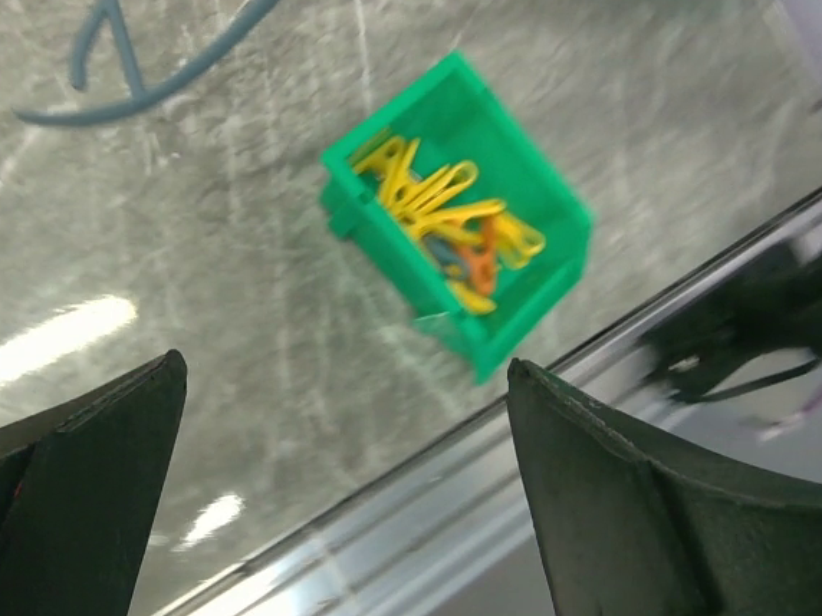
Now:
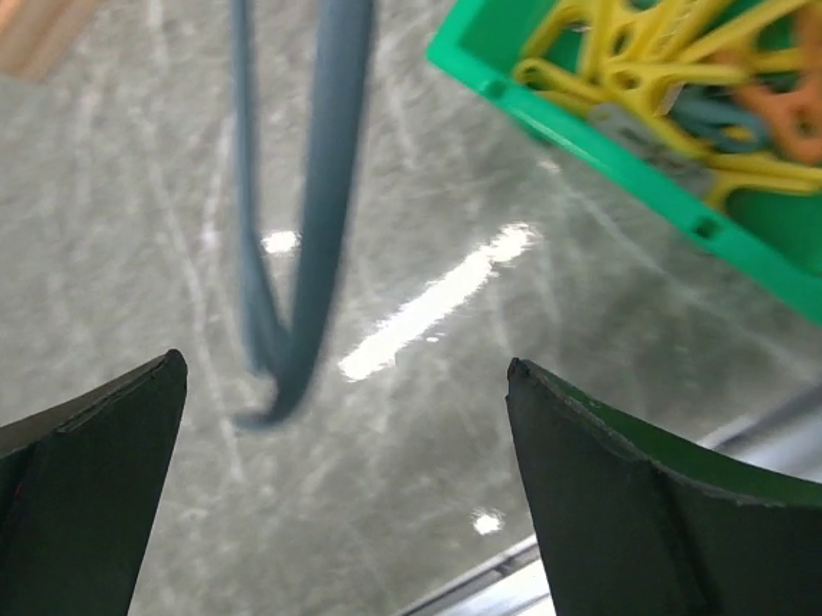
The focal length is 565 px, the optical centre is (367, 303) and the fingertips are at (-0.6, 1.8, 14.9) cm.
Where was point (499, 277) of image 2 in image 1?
[289, 326]
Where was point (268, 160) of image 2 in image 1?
[85, 167]
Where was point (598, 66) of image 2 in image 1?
[387, 204]
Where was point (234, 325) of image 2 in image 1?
out of view
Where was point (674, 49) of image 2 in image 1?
[428, 211]
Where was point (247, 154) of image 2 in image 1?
[60, 152]
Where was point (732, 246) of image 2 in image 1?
[471, 327]
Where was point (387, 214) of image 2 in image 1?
[204, 254]
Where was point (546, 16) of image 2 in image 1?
[364, 160]
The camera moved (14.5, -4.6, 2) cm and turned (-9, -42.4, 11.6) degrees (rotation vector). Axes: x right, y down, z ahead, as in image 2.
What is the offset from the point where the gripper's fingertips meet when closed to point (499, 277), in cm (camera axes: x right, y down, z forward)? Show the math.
Match in image 1: (289, 326)
Lens distortion: small
Without the rotation = (289, 326) rotated by (9, 42.4, -11.6) degrees = (752, 196)
Disparity in x = 752 - 499 = 253 px
Pixels from centre = 752 - 367 = 385 px
Depth = (focal length · move right - pixels from centre · move ahead) / disparity = (565 · 14.5 - 385 · 2) / 253 = (8192.5 - 770) / 253 = 7422.5 / 253 = 29.3 cm
Right of the camera = (x - centre x) · depth / focal length = (499 - 367) · 29.3 / 565 = 6.8 cm
Down from the camera = (y - centre y) · depth / focal length = (277 - 303) · 29.3 / 565 = -1.3 cm
Offset = (right, down, depth) - fingertips = (6.8, -1.3, 29.3) - (-0.6, 1.8, 14.9) = (7.4, -3.1, 14.4) cm
Between the fingers? no
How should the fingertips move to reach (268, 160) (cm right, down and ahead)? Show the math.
Match in image 1: (85, 167)
Lens distortion: small
Without the rotation = (85, 167) rotated by (9, 42.4, -11.6) degrees = (493, 98)
Disparity in x = 493 - 268 = 225 px
Pixels from centre = 493 - 367 = 126 px
Depth = (focal length · move right - pixels from centre · move ahead) / disparity = (565 · 14.5 - 126 · 2) / 225 = (8192.5 - 252) / 225 = 7940.5 / 225 = 35.3 cm
Right of the camera = (x - centre x) · depth / focal length = (268 - 367) · 35.3 / 565 = -6.2 cm
Down from the camera = (y - centre y) · depth / focal length = (160 - 303) · 35.3 / 565 = -8.9 cm
Offset = (right, down, depth) - fingertips = (-6.2, -8.9, 35.3) - (-0.6, 1.8, 14.9) = (-5.6, -10.7, 20.4) cm
Between the fingers? no
